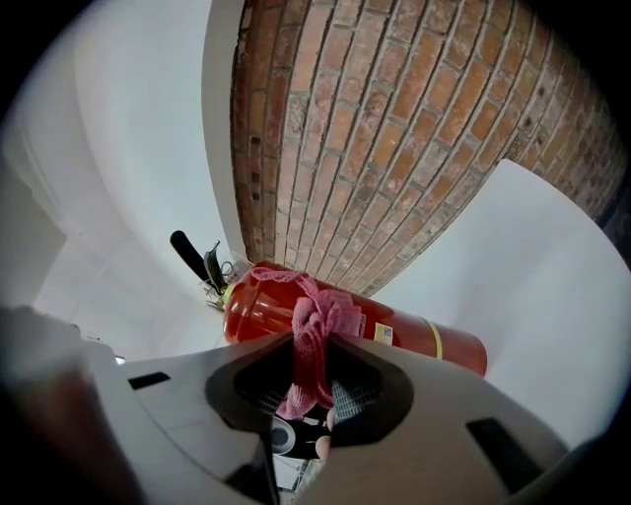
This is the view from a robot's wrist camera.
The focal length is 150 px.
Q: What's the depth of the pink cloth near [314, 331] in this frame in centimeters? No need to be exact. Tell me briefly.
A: The range from the camera to the pink cloth near [314, 331] is 10 centimetres.
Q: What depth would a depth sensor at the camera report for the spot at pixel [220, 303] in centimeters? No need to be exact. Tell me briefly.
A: From the lens, the spot at pixel [220, 303] is about 18 centimetres away.
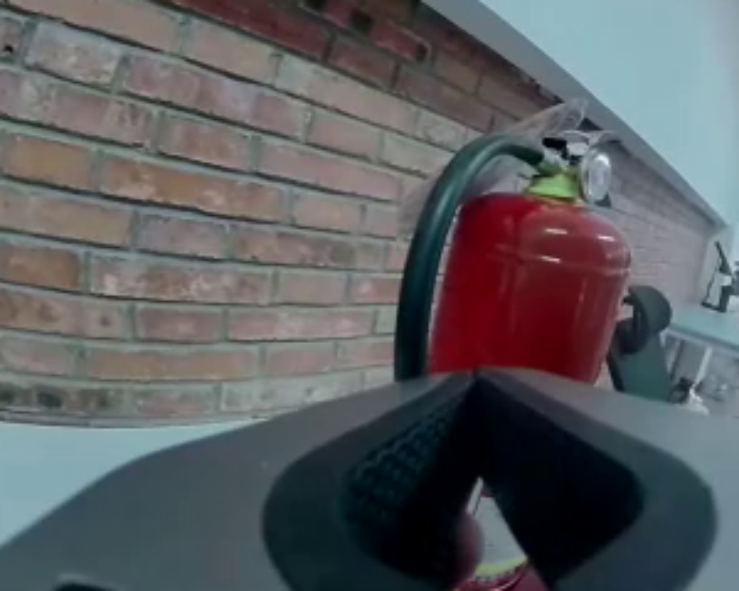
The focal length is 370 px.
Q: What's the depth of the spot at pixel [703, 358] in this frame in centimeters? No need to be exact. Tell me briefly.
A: The range from the camera to the spot at pixel [703, 358] is 228 centimetres.
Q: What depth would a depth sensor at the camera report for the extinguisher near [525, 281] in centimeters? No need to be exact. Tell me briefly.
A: From the lens, the extinguisher near [525, 281] is about 21 centimetres away.
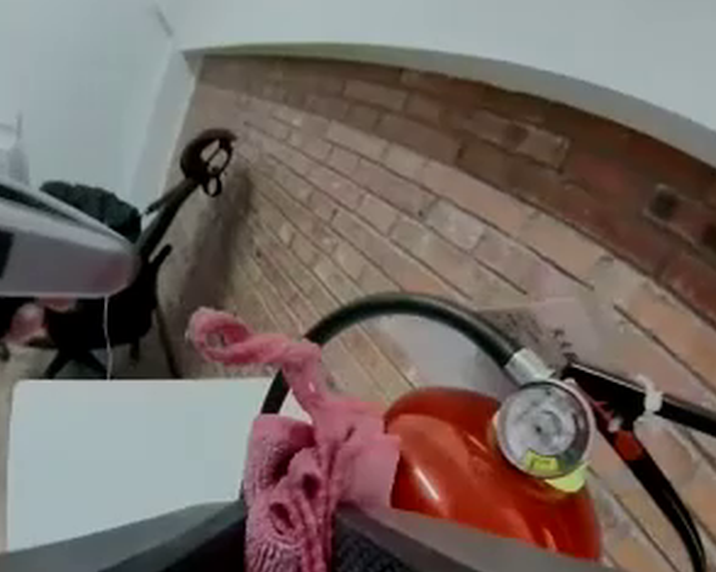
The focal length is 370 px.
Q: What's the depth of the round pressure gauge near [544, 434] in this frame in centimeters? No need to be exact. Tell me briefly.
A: The range from the camera to the round pressure gauge near [544, 434] is 13 centimetres.
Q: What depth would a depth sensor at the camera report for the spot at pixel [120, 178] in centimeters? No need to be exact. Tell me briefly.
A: From the lens, the spot at pixel [120, 178] is about 191 centimetres away.
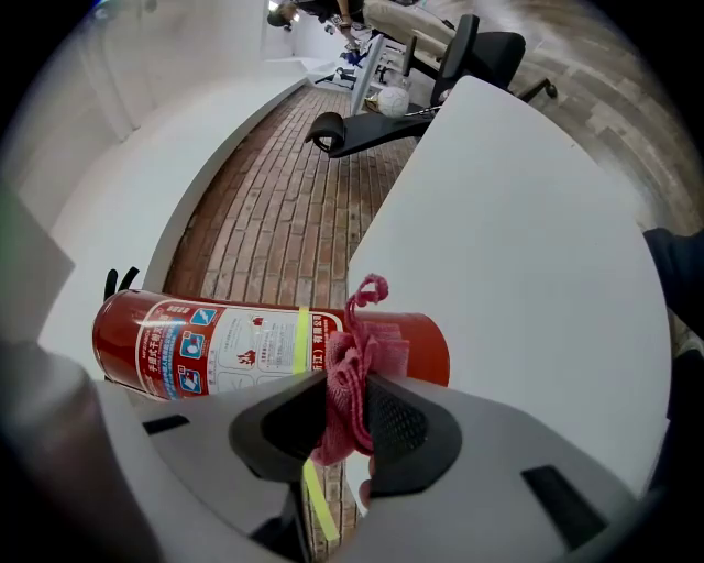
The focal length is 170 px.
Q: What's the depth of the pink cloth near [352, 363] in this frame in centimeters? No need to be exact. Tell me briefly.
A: The range from the camera to the pink cloth near [352, 363] is 10 centimetres.
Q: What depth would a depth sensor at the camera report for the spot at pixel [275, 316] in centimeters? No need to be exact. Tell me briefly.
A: From the lens, the spot at pixel [275, 316] is about 14 centimetres away.
